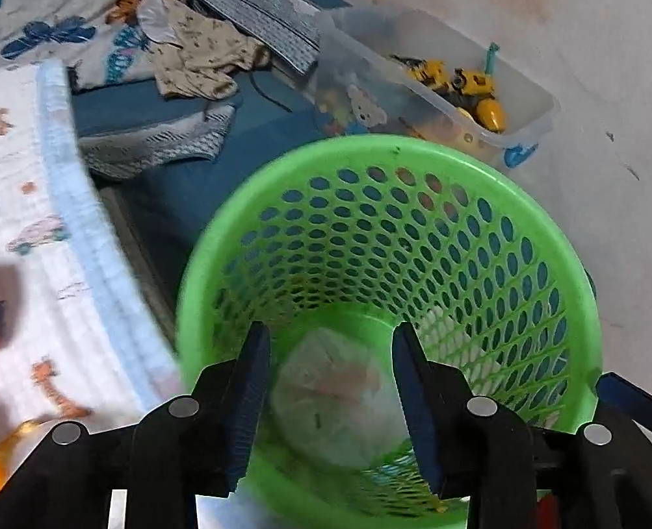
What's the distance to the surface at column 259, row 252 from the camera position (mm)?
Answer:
Close to 282 mm.
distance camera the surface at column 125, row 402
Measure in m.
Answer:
0.188 m.
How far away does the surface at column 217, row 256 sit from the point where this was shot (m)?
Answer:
It's 0.225 m away.
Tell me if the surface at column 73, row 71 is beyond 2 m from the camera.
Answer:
No.
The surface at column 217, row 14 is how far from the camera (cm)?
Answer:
The depth is 92.3 cm.
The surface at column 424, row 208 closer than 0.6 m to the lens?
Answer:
Yes.
